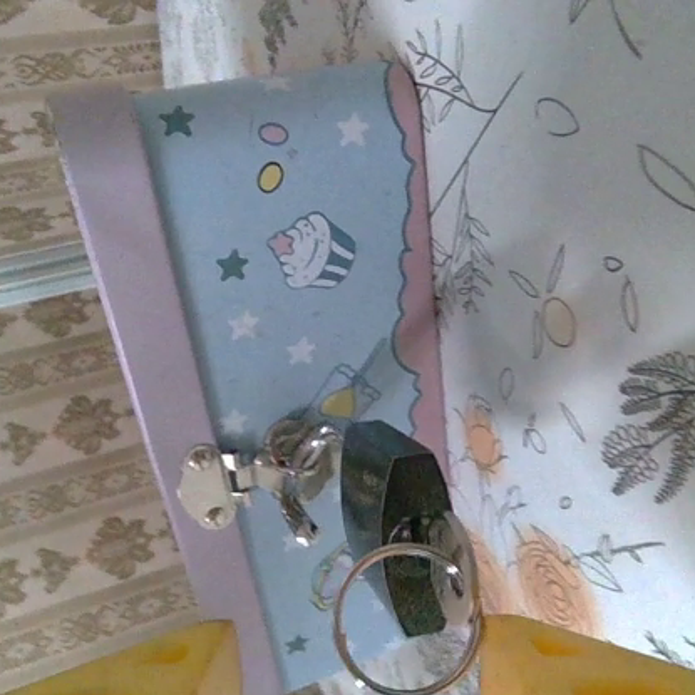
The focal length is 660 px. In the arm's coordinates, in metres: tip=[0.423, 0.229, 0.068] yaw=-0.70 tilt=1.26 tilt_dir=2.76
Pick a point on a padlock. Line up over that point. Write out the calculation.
Padlock: at (389, 503)
Spot straight below the gripper: (662, 543)
Offset right in the picture ≈ -0.026 m
Offset up in the picture ≈ -0.003 m
Picture right, in the arm's axes = (cos(yaw), sin(yaw)) = (cos(-0.70), sin(-0.70)) = (0.765, -0.644)
Picture up, in the arm's axes = (-sin(yaw), cos(yaw)) = (0.644, 0.765)
Move = offset right × picture right + offset up × picture up = -0.026 × (0.765, -0.644) + (-0.003) × (0.644, 0.765) = (-0.022, 0.014) m
New position = tip + move = (0.423, 0.229) + (-0.022, 0.014) = (0.401, 0.243) m
Distance to move = √((-0.022)² + 0.014²) = 0.026 m
Lined up already (within 0.02 m)? 0.026 ≥ 0.02, so no
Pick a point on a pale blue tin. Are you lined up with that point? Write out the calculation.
Pale blue tin: at (278, 285)
Spot straight below the gripper: (662, 543)
Offset right in the picture ≈ -0.078 m
Offset up in the picture ≈ 0.012 m
Picture right, in the arm's axes = (cos(yaw), sin(yaw)) = (cos(-0.70), sin(-0.70)) = (0.765, -0.644)
Picture up, in the arm's axes = (-sin(yaw), cos(yaw)) = (0.644, 0.765)
Move = offset right × picture right + offset up × picture up = -0.078 × (0.765, -0.644) + 0.012 × (0.644, 0.765) = (-0.052, 0.059) m
New position = tip + move = (0.423, 0.229) + (-0.052, 0.059) = (0.371, 0.288) m
Distance to move = √((-0.052)² + 0.059²) = 0.079 m
Lined up (within 0.02 m)? 0.079 ≥ 0.02, so no
